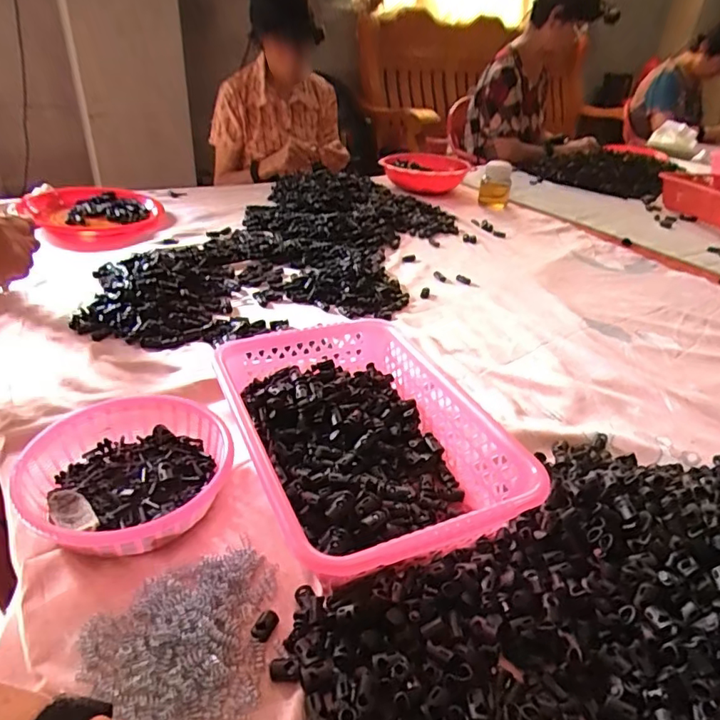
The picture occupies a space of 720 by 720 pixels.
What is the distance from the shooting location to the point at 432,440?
0.525 m

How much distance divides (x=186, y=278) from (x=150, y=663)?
56.5 centimetres

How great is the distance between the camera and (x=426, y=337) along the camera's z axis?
0.744 m

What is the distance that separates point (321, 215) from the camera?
3.548ft

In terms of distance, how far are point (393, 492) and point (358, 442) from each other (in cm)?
6.6

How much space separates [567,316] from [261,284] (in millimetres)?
488

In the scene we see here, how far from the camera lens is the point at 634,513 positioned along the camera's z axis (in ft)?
1.381

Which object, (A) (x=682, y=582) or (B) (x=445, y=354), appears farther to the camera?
(B) (x=445, y=354)

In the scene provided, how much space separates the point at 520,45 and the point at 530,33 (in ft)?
0.139

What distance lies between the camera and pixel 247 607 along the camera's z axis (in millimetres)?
381

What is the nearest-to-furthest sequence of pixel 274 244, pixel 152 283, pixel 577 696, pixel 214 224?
pixel 577 696 → pixel 152 283 → pixel 274 244 → pixel 214 224

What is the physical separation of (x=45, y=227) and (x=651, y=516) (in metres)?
1.005

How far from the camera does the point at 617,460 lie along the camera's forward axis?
1.760ft

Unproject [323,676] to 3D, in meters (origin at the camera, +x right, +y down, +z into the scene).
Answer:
(-0.024, 0.207, 0.341)

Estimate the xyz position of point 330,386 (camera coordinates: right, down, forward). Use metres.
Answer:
(-0.031, 0.027, 0.547)

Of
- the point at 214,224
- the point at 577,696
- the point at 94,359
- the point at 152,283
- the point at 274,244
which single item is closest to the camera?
the point at 577,696

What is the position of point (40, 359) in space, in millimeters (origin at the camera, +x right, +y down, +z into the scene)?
(-397, 0, 647)

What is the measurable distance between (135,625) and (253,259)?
2.166ft

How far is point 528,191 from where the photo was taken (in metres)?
1.490

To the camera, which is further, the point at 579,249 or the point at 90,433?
the point at 579,249

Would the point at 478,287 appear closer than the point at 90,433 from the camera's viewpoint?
No

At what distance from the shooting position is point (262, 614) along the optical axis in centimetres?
37.9

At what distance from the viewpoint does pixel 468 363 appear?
693 mm
